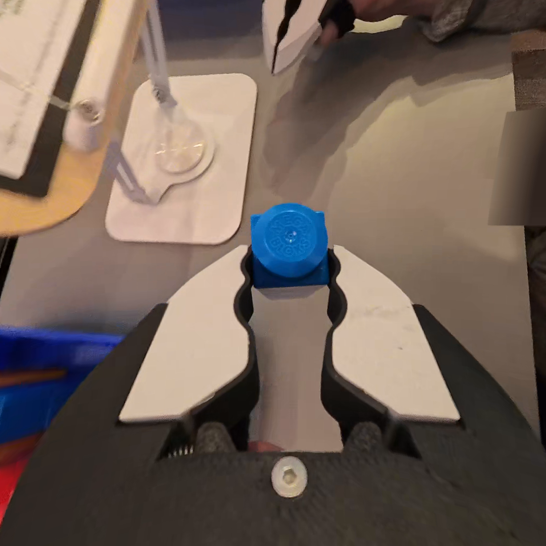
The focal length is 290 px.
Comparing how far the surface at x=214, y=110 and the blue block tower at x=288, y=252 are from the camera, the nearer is the blue block tower at x=288, y=252.
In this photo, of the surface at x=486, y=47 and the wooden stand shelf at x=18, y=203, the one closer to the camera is the wooden stand shelf at x=18, y=203.
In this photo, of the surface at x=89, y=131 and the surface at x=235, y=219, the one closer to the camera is the surface at x=89, y=131.
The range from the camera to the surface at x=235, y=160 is 35.2 cm.
